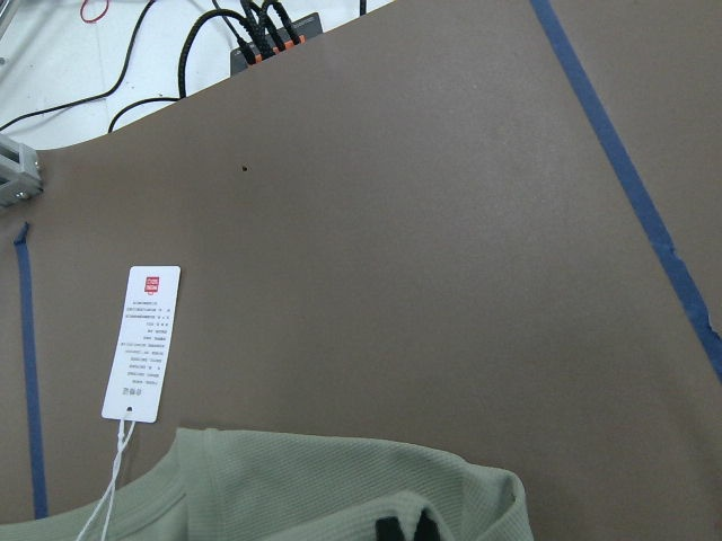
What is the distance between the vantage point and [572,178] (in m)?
0.29

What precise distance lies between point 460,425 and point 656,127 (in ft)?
0.64

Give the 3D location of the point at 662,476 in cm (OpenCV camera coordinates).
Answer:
(14.0, 9.7, 24.3)

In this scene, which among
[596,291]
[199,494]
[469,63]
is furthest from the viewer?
[469,63]

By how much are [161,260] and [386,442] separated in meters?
0.19

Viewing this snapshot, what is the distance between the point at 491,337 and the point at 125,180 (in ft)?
0.92

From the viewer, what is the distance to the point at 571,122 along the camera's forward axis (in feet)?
0.99

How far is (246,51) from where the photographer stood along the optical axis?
0.47 meters

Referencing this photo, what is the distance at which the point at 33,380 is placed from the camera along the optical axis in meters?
0.35

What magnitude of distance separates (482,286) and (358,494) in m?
0.13

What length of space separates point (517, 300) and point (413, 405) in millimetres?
80

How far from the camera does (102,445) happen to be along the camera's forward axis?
32.6 centimetres

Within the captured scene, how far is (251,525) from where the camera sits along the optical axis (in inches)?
11.17

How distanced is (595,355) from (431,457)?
9.8 centimetres

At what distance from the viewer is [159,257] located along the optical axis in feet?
1.16

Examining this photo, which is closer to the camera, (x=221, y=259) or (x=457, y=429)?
(x=457, y=429)

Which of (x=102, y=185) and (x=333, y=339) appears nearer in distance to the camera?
(x=333, y=339)

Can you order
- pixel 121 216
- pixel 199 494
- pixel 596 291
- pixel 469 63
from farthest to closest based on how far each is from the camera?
pixel 121 216, pixel 469 63, pixel 199 494, pixel 596 291

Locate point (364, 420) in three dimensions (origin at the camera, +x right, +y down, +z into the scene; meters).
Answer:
(0.001, 0.084, 0.287)

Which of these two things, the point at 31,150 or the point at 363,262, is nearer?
the point at 363,262

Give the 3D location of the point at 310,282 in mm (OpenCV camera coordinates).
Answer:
(-32, 8, 319)

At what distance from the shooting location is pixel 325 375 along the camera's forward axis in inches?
11.82

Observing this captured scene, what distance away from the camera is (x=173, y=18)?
0.56 metres
